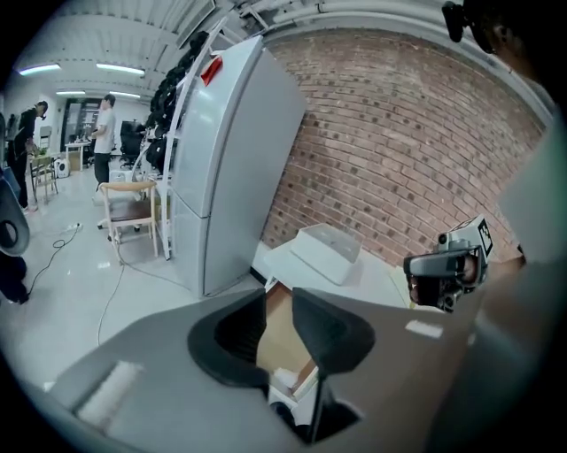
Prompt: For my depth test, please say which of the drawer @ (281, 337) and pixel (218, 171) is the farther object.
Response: pixel (218, 171)

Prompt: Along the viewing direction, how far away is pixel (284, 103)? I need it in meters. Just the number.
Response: 0.570

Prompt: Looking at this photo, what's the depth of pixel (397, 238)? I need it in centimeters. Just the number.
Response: 64.0

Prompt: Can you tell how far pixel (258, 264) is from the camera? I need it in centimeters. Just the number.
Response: 123.0

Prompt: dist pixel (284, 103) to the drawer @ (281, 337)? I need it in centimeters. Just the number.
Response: 108.9

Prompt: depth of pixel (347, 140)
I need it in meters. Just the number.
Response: 0.700

